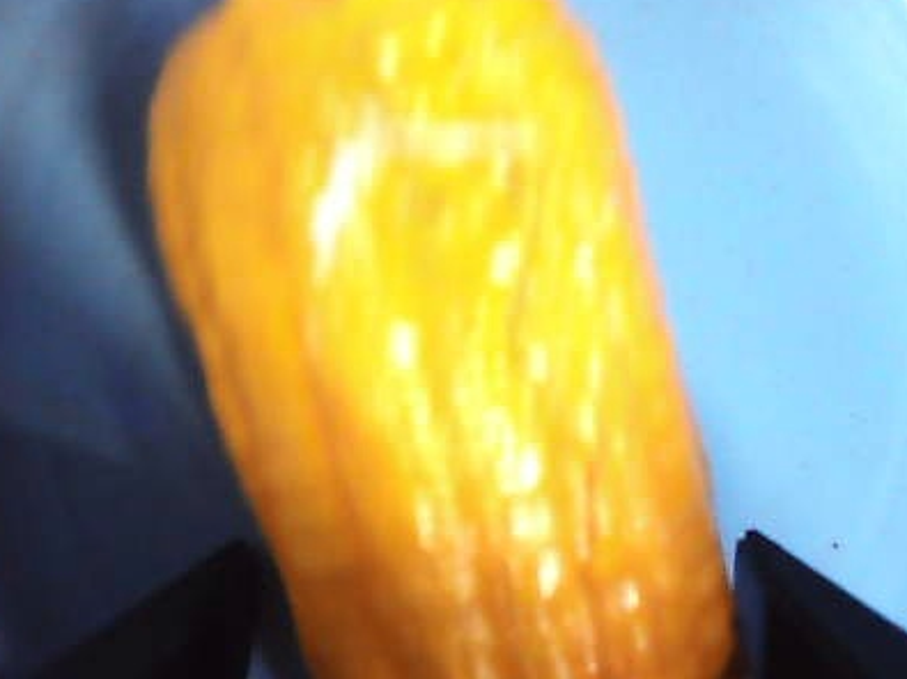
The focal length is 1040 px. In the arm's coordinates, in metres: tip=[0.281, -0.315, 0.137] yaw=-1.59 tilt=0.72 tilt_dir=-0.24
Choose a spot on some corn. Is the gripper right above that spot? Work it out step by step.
Corn: at (460, 453)
Going straight down, the gripper lands at: (507, 565)
Error right in the image: about -0.012 m
Error up in the image: about 0.006 m
Image right, in the arm's axes = (cos(yaw), sin(yaw)) = (cos(-1.59), sin(-1.59)) = (-0.019, -1.000)
Image up, in the arm's axes = (-sin(yaw), cos(yaw)) = (1.000, -0.019)
Move = error right * image right + error up * image up = -0.012 * (-0.019, -1.000) + 0.006 * (1.000, -0.019) = (0.006, 0.012) m
Goal = tip + move = (0.281, -0.315) + (0.006, 0.012) = (0.287, -0.303) m
Distance to move = sqrt(0.006^2 + 0.012^2) = 0.013 m
Lined up (within 0.02 m)? 0.013 < 0.02, so yes
